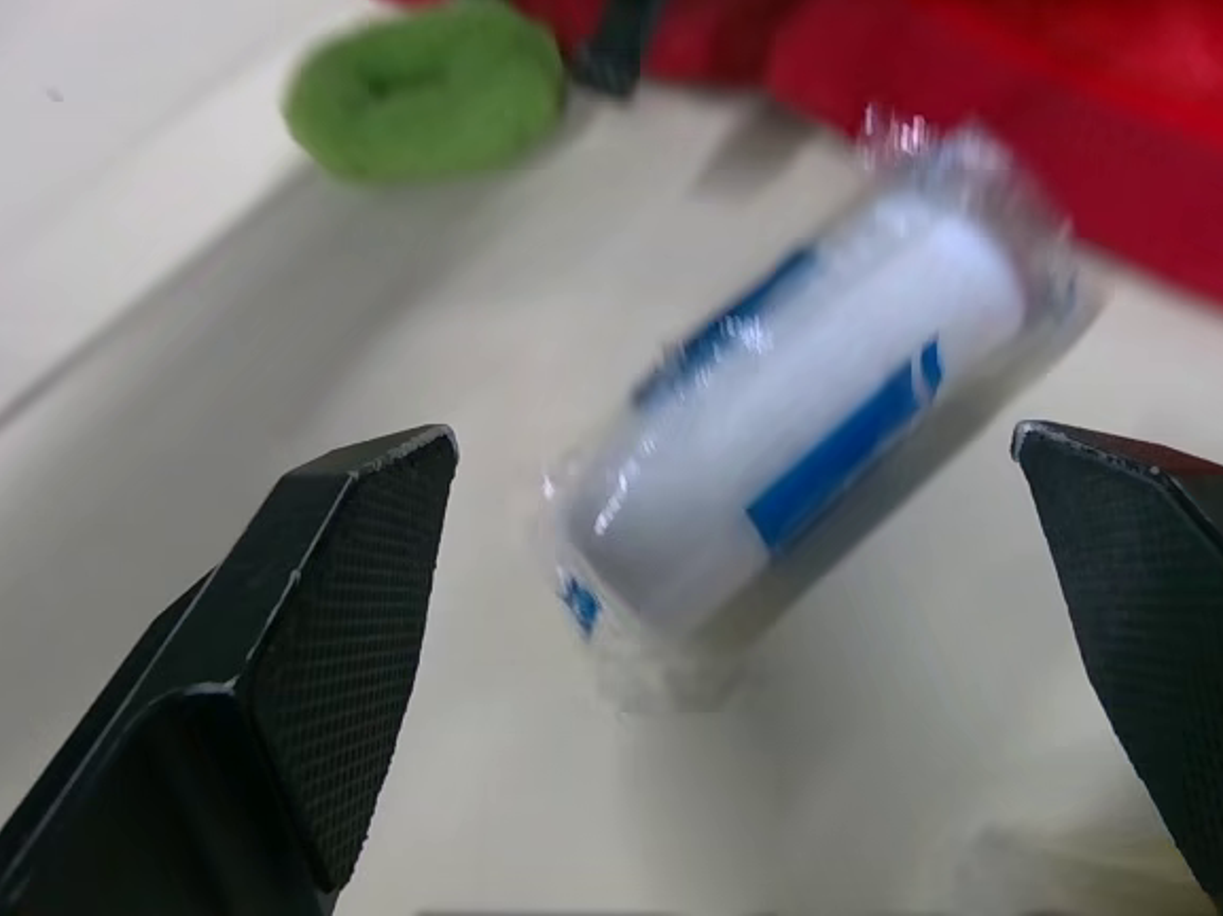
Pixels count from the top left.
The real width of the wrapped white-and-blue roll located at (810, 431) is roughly 4.3 centimetres.
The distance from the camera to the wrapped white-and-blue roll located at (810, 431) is 12.6 centimetres.
